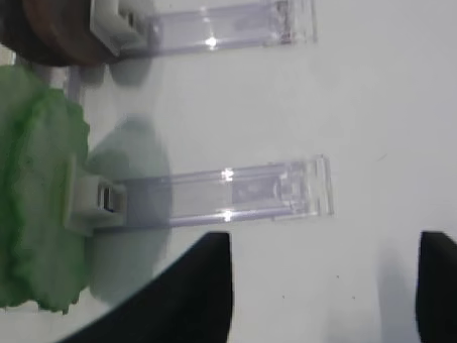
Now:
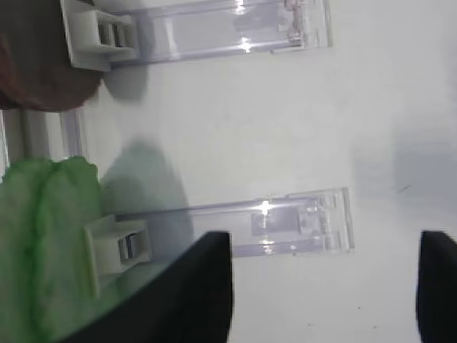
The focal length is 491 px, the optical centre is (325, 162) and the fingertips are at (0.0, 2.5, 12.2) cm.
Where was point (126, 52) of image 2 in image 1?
[136, 40]
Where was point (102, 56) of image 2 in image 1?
[114, 40]
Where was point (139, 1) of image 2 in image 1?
[154, 10]
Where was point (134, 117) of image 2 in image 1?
[132, 99]
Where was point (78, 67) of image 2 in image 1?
[93, 30]
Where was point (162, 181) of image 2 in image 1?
[149, 152]
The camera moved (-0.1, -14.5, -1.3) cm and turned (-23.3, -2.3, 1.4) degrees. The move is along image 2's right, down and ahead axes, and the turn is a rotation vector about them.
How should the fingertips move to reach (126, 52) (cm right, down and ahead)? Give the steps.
Match in image 1: (136, 40)
Lens distortion: small
Corrected for the turn = (136, 40) rotated by (23.3, 2.3, -1.4) degrees = (115, -201)
Disparity in y = -201 - 52 = -253 px
Pixels from centre = -201 - 162 = -363 px
Depth = (focal length × move down - pixels from centre × move ahead) / disparity = (491 × (-14.5) - (-363) × (-1.3)) / (-253) = (-7119.5 - 471.9) / (-253) = -7591.4 / (-253) = 30.0 cm
Right of the camera ≈ -12.0 cm
Down from the camera ≈ -6.6 cm
Offset = (right, down, depth) - fingertips = (-12.0, -6.6, 30.0) - (0.0, 2.5, 12.2) = (-12.0, -9.1, 17.8) cm
Between the fingers? no
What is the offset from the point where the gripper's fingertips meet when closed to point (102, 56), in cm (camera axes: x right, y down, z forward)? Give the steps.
Match in image 1: (114, 40)
Lens distortion: small
Corrected for the turn = (114, 40) rotated by (23.3, 2.3, -1.4) degrees = (89, -199)
Disparity in y = -199 - 56 = -255 px
Pixels from centre = -199 - 162 = -361 px
Depth = (focal length × move down - pixels from centre × move ahead) / disparity = (491 × (-14.5) - (-361) × (-1.3)) / (-255) = (-7119.5 - 469.3) / (-255) = -7588.8 / (-255) = 29.8 cm
Right of the camera ≈ -13.4 cm
Down from the camera ≈ -6.3 cm
Offset = (right, down, depth) - fingertips = (-13.4, -6.3, 29.8) - (0.0, 2.5, 12.2) = (-13.4, -8.8, 17.6) cm
Between the fingers? no
